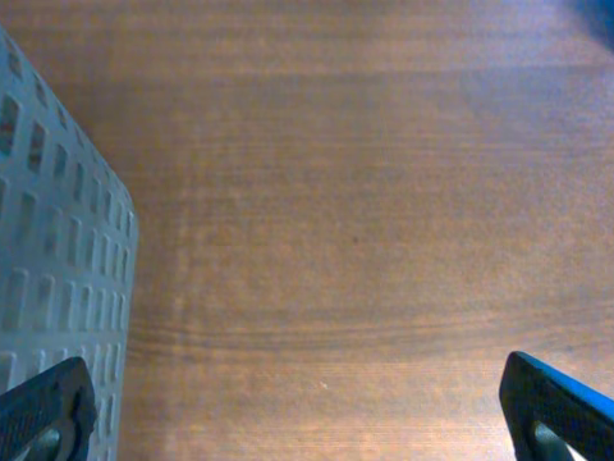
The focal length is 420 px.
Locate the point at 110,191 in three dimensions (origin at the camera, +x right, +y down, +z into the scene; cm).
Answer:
(-14.4, -2.9, 30.1)

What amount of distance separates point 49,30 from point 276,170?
1.006 ft

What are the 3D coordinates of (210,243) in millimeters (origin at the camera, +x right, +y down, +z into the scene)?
(-90, 12, 385)

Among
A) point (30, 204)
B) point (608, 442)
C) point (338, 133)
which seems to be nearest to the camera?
point (608, 442)

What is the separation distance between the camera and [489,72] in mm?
422

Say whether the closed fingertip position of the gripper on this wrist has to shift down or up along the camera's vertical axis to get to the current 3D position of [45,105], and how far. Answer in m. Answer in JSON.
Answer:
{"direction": "up", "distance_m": 0.097}

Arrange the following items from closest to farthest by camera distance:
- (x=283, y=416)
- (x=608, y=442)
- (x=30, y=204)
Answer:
(x=608, y=442) < (x=30, y=204) < (x=283, y=416)

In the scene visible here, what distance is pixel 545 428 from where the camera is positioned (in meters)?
0.080

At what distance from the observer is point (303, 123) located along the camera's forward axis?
413 millimetres

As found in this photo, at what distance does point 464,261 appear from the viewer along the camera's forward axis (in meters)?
0.375

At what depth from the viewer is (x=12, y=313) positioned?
7.19 inches

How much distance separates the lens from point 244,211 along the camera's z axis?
392 mm

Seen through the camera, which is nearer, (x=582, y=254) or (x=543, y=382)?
(x=543, y=382)

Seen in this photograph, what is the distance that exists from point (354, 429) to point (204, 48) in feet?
1.312

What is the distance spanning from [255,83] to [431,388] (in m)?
0.333

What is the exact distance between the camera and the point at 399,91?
0.419m

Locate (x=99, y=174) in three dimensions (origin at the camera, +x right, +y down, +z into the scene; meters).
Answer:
(-0.140, -0.038, 0.277)

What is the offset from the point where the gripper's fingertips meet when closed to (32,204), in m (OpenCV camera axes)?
(-0.129, -0.047, 0.101)

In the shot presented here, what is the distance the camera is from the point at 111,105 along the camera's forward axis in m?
0.424

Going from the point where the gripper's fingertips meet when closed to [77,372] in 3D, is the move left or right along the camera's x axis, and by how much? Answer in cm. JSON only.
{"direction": "left", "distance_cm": 4.8}

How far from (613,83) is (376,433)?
1.334 feet

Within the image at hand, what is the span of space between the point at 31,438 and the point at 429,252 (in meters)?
0.345

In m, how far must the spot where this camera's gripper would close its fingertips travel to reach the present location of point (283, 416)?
0.280

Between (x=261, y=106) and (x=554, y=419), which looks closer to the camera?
(x=554, y=419)

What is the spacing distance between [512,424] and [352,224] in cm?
29.9

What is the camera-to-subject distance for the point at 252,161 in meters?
0.404

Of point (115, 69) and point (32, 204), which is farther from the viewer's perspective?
point (115, 69)
